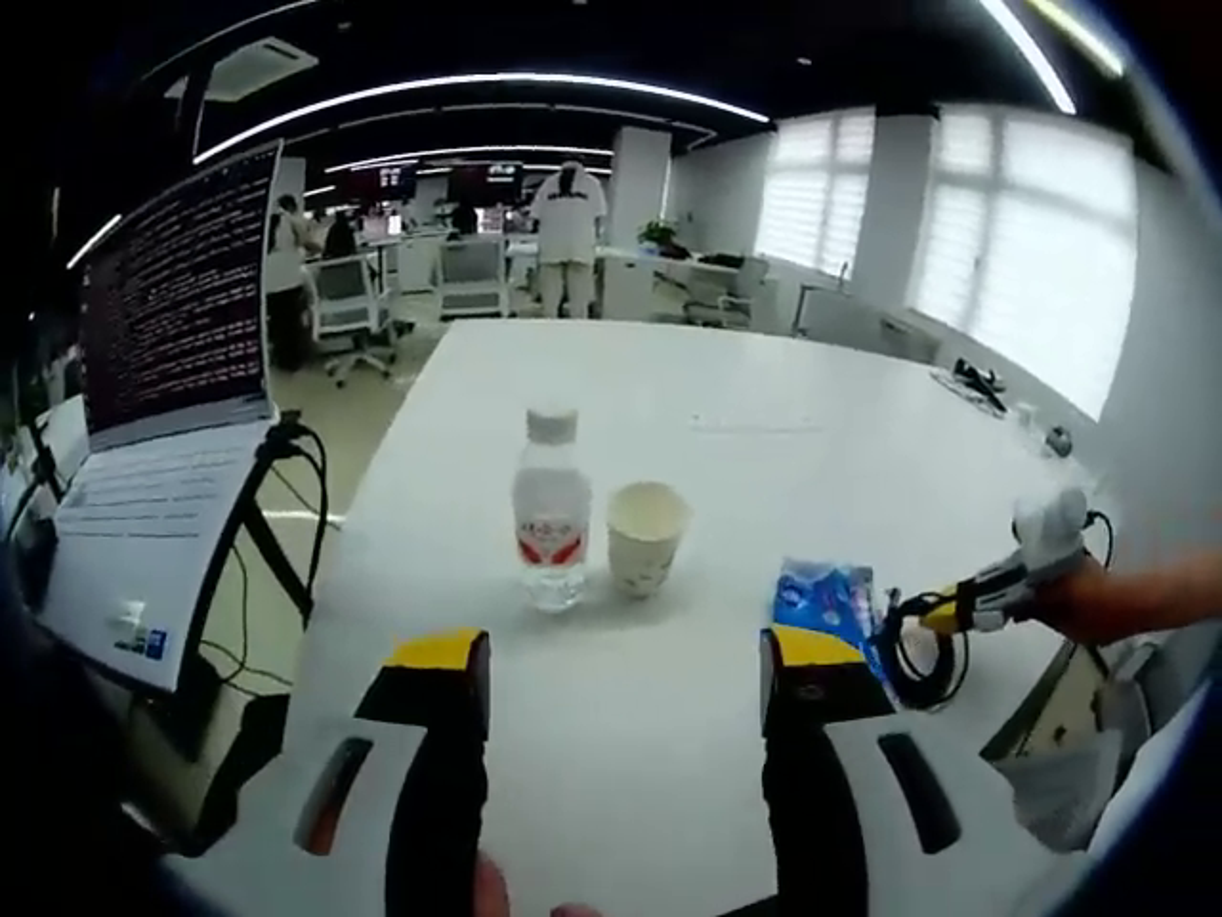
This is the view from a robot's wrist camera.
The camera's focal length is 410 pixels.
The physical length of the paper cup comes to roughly 103 mm.
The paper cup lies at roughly 294 mm from the camera.
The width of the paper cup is 56 mm.
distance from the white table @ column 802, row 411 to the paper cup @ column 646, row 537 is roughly 569 mm
